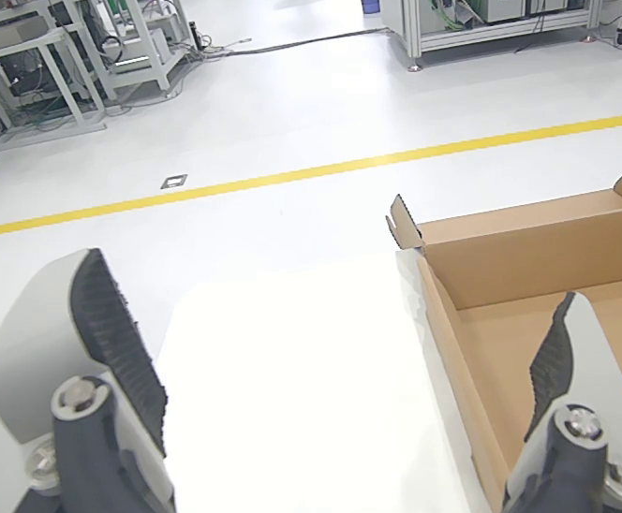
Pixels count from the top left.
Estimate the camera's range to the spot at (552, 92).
7.5 ft.
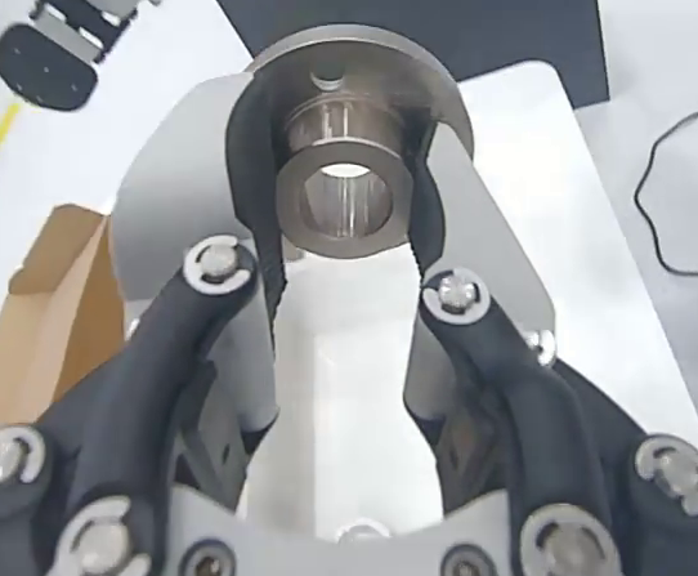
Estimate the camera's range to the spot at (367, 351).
1.8 ft.
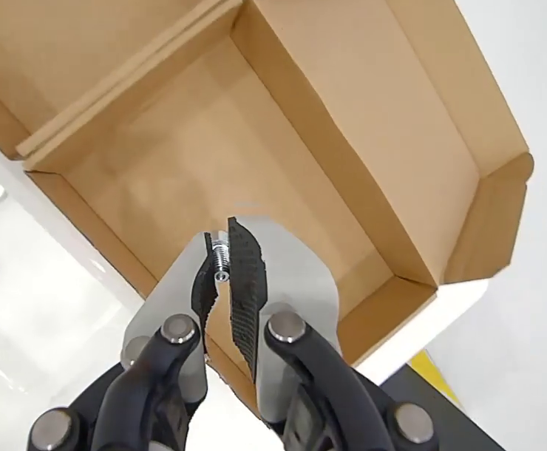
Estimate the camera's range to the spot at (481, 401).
4.7 ft.
